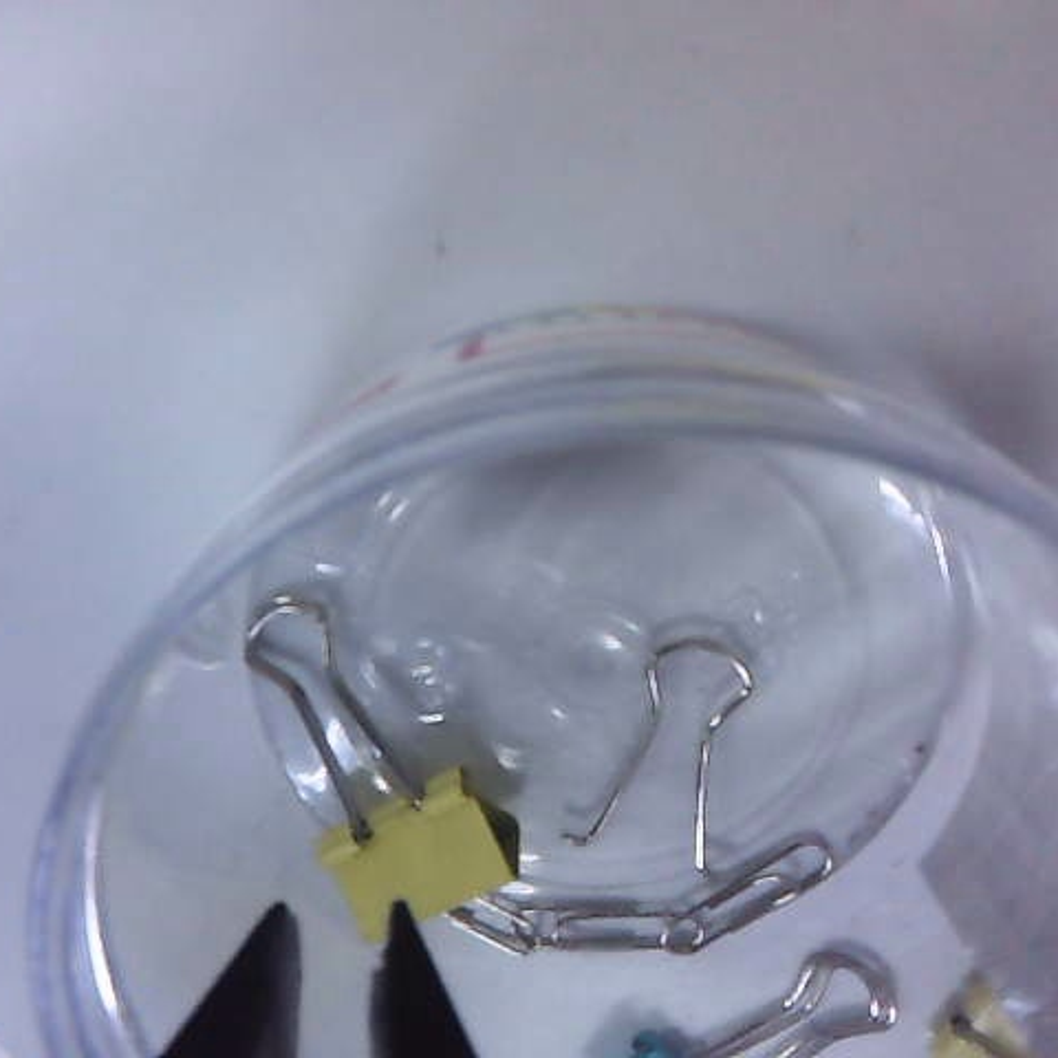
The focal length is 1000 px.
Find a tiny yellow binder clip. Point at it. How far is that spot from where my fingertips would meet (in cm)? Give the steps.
Where the fingertips would meet: pixel (346, 916), depth ≈ 9.6 cm
Tiny yellow binder clip: pixel (435, 847), depth ≈ 13.8 cm
Forward = object depth − fingertip depth = 13.8 − 9.6 = 4.2 cm
Right of the fingertips ≈ 0.8 cm
Down from the fingertips ≈ 0.7 cm
Distance = √(forward² + right² + down²) = √(4.2² + 0.8² + 0.7²) = 4.3 cm
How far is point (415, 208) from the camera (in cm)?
12.6
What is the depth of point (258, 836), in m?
0.156
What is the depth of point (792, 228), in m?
0.124
